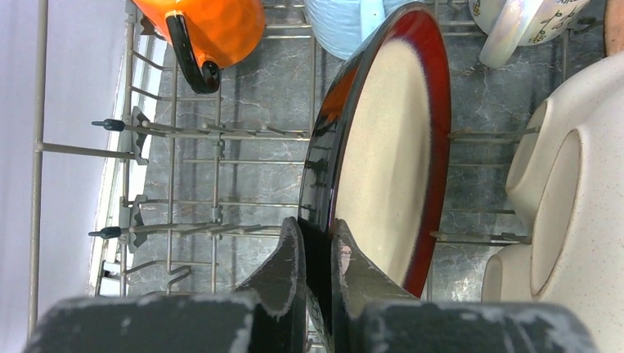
**Question:** The spot at pixel (267, 159) — depth? (in m)
**Answer:** 0.362

**Question:** How far away from the viewer does the spot at pixel (335, 295) sit? (in m)
**Answer:** 0.073

**Question:** what depth is the spot at pixel (617, 351) at
(in m)
**Answer:** 0.111

